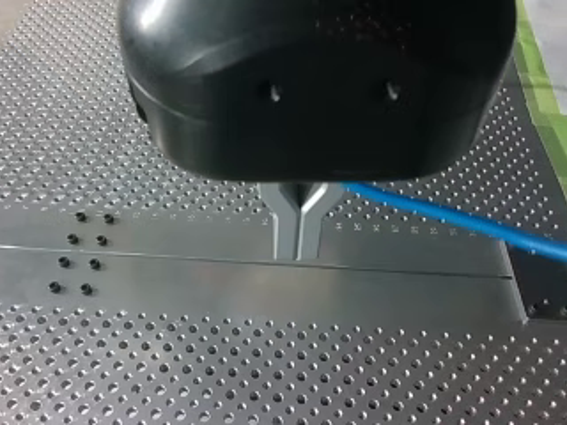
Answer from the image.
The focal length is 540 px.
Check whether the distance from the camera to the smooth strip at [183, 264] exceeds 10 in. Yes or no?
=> yes
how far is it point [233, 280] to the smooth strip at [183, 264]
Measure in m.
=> Roughly 0.053 m in a straight line.
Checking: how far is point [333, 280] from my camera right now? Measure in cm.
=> Estimated at 53.1 cm.
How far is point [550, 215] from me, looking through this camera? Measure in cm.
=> It's roughly 60.4 cm from the lens.
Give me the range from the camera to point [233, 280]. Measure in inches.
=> Point [233, 280] sits about 20.7 in away.
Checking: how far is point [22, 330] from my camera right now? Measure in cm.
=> Roughly 47.4 cm.
